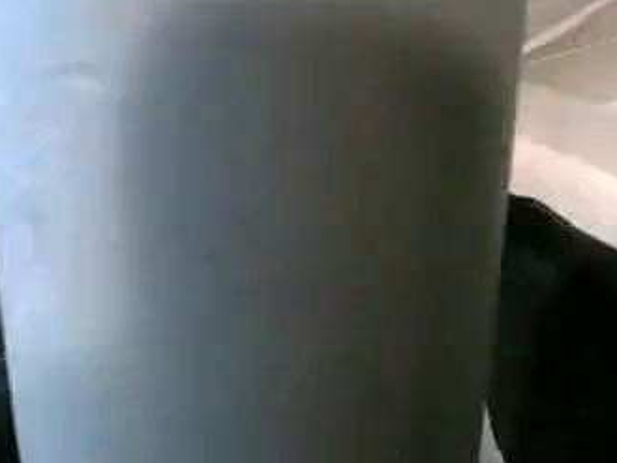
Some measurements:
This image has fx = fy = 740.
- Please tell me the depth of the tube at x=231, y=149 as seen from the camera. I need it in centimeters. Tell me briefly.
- 5.3 cm from the camera.
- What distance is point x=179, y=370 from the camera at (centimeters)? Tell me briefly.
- Point x=179, y=370 sits about 6.0 cm away.
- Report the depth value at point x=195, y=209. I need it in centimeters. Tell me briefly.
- 5.4 cm from the camera.
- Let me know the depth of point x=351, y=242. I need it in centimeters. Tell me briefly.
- That's 5.8 cm.
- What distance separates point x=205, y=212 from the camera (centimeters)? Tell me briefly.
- The depth is 5.4 cm.
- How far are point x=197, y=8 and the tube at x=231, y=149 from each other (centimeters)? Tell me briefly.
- My estimate is 1.0 cm.
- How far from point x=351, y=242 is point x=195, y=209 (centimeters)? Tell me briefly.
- Roughly 1.2 cm in a straight line.
